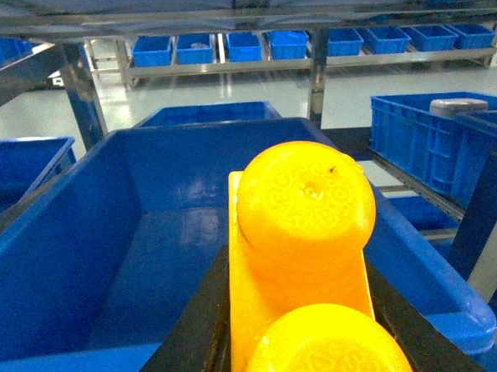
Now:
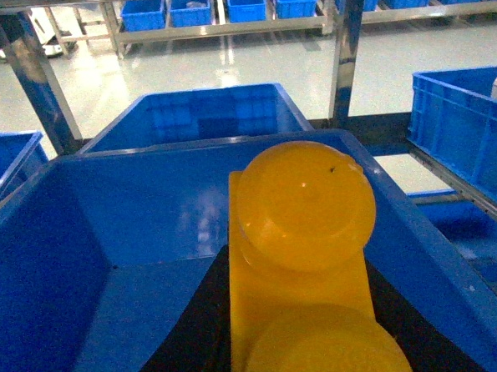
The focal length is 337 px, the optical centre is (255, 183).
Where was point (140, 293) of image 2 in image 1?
[164, 227]
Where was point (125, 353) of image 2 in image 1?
[156, 255]
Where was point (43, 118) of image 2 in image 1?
[81, 125]
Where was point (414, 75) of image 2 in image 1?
[372, 98]
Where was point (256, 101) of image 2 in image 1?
[249, 114]
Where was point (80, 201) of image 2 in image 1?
[128, 161]
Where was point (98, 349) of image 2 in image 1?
[138, 254]
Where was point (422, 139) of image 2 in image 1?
[378, 146]
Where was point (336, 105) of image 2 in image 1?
[311, 119]
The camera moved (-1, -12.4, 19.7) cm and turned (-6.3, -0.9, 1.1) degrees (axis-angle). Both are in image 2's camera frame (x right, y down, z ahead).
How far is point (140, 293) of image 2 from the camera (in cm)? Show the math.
Same point in image 1: (164, 227)
Lens distortion: small
Without the rotation = (164, 227) rotated by (6.3, 0.9, -1.1) degrees = (171, 191)
Parallax in y = 191 - 293 = -102 px
Pixels from centre = 191 - 183 = 8 px
Depth = (focal length × move down - pixels from centre × move ahead) / parallax = (337 × (-12.4) - 8 × 19.7) / (-102) = (-4178.8 - 157.6) / (-102) = -4336.4 / (-102) = 42.5 cm
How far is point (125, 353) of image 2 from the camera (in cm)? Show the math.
Same point in image 1: (156, 255)
Lens distortion: small
Without the rotation = (156, 255) rotated by (6.3, 0.9, -1.1) degrees = (164, 219)
Parallax in y = 219 - 353 = -134 px
Pixels from centre = 219 - 183 = 36 px
Depth = (focal length × move down - pixels from centre × move ahead) / parallax = (337 × (-12.4) - 36 × 19.7) / (-134) = (-4178.8 - 709.2) / (-134) = -4888 / (-134) = 36.5 cm
